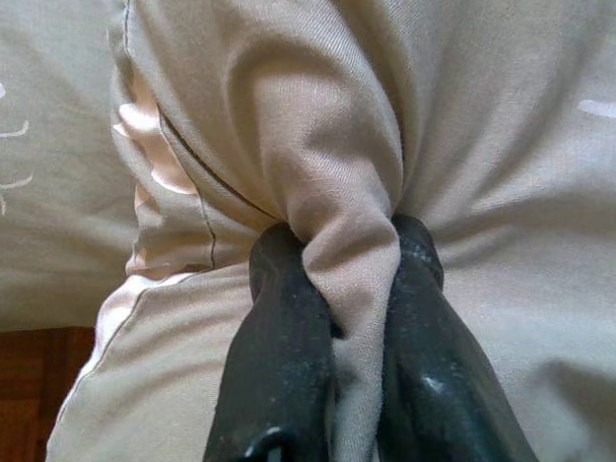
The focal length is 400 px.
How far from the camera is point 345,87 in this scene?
6.3cm

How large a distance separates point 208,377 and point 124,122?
7.0 centimetres

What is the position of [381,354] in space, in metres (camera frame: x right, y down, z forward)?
(0.012, 0.020, 0.063)

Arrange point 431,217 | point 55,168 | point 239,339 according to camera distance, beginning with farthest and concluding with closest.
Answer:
point 55,168
point 431,217
point 239,339

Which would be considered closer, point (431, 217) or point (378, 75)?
point (378, 75)

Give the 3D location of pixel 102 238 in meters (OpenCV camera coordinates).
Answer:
(-0.072, 0.003, 0.139)

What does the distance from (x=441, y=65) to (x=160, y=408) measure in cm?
10.2

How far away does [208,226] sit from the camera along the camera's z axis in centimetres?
10.7

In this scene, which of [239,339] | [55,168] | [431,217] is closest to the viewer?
[239,339]

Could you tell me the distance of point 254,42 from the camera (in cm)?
6.2

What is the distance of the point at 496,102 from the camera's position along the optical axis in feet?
0.268

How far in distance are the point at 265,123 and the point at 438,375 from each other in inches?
1.90

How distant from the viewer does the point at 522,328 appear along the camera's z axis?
9.4 centimetres

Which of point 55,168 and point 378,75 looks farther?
point 55,168

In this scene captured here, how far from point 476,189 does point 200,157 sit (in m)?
0.064

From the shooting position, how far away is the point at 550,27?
7.8 centimetres

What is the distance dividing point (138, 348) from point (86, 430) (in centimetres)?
2.5

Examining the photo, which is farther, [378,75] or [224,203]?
[224,203]

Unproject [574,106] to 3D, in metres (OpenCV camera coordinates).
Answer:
(0.060, -0.028, 0.086)

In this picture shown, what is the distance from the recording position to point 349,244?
0.217ft

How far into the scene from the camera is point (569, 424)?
87 millimetres

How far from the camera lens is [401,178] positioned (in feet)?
0.255

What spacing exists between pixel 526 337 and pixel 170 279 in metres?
0.099
